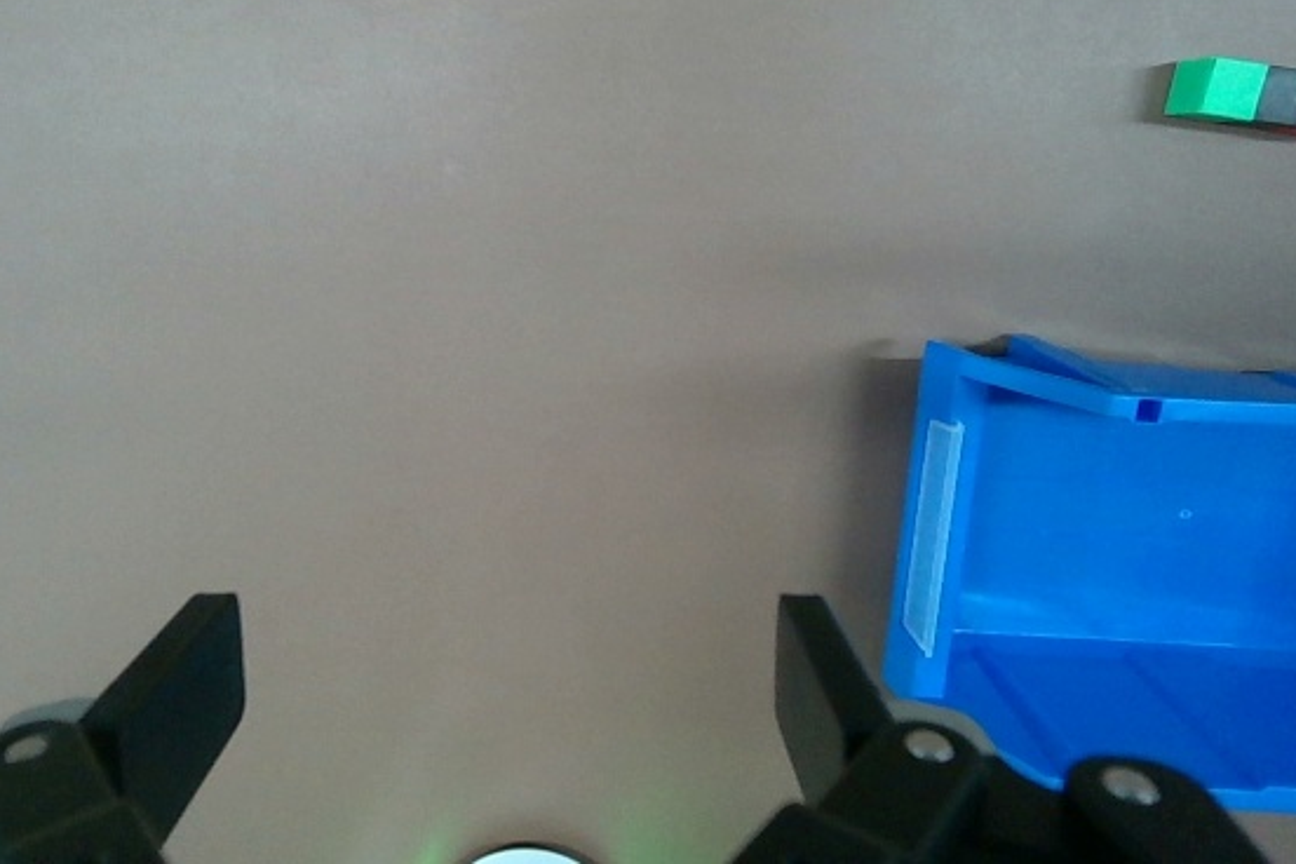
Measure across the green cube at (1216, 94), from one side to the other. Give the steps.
True span ≈ 3.4 cm
Edges: (1214, 117), (1220, 59)
Span in pixels = √((1220 − 1214)² + (117 − 59)²) = 58 px
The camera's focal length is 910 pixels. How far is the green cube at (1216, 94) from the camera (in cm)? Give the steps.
Depth = focal length × true span / span in pixels = 910 × 3.4 / 58 = 53.3 cm
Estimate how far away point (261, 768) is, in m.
0.693
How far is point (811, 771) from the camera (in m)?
0.130
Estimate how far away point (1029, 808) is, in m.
0.101
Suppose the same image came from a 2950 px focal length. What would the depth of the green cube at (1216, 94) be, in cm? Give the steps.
Depth = focal length × true span / span in pixels = 2950 × 3.4 / 58 = 172.9 cm
